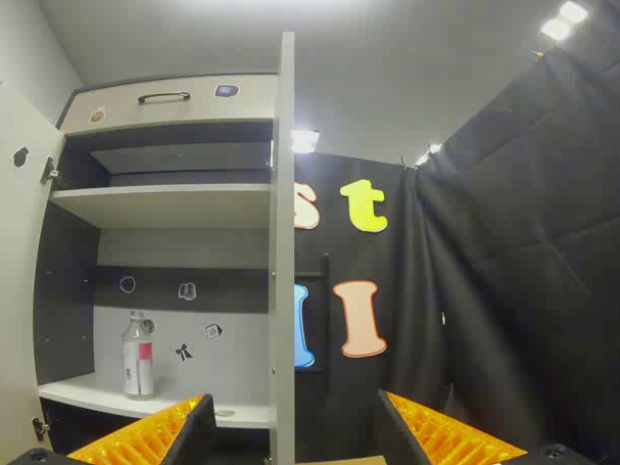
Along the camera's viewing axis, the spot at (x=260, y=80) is 650 millimeters out.
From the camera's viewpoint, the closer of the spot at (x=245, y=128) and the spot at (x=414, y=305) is the spot at (x=245, y=128).
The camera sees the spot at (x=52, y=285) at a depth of 526 millimeters.
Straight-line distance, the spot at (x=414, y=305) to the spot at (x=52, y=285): 1166 millimeters.
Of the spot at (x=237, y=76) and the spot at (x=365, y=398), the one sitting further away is the spot at (x=365, y=398).
